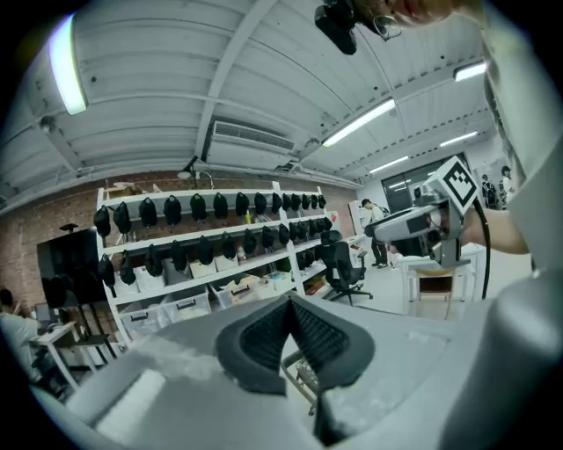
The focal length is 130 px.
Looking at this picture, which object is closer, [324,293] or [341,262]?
[341,262]

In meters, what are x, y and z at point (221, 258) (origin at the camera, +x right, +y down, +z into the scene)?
(-0.646, 0.304, 1.257)

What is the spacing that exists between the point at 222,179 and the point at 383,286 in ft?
10.18

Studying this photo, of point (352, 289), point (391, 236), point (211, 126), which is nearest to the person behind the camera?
point (391, 236)

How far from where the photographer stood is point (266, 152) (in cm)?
179.2

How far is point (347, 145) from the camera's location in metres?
2.34

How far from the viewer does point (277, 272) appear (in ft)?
6.06

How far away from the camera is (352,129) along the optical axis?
1.43m

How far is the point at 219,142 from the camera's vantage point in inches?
53.59

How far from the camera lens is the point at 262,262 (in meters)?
1.44

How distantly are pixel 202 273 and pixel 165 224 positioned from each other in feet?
2.94

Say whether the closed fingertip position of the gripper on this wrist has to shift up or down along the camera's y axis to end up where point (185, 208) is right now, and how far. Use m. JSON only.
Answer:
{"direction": "up", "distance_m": 0.300}

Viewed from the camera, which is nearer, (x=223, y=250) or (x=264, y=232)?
(x=223, y=250)

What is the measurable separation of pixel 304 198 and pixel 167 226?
1929mm

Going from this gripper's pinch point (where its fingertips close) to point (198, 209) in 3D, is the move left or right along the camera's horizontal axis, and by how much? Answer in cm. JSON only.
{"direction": "left", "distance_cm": 79.0}

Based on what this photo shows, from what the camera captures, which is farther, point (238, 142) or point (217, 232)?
point (238, 142)

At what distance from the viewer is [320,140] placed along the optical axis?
2057 mm

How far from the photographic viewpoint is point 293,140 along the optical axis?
2010 millimetres

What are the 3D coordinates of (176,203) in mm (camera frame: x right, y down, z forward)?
(-941, -225, 951)

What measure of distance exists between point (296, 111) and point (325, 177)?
6.158 ft

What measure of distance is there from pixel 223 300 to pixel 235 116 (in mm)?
2066

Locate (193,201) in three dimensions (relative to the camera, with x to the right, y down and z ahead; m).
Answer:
(-0.825, -0.249, 1.042)

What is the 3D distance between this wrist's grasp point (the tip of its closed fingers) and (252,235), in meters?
1.28

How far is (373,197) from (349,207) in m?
1.15

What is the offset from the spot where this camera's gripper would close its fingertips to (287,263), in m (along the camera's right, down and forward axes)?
(0.033, 0.456, 1.821)

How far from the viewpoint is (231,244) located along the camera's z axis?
1.20 metres

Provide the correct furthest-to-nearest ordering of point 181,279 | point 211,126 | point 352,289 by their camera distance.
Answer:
1. point 352,289
2. point 211,126
3. point 181,279
